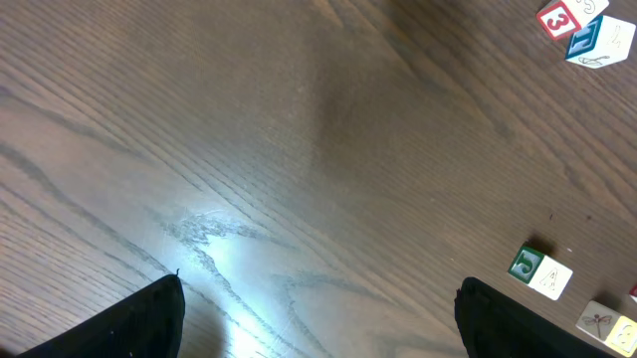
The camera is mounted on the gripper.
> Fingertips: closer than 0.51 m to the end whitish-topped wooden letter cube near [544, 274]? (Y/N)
Y
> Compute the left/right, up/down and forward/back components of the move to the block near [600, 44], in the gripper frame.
0.226 m to the right, then 0.057 m up, then 0.210 m forward
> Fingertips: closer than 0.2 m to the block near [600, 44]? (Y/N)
N
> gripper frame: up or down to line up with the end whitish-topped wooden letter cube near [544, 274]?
down
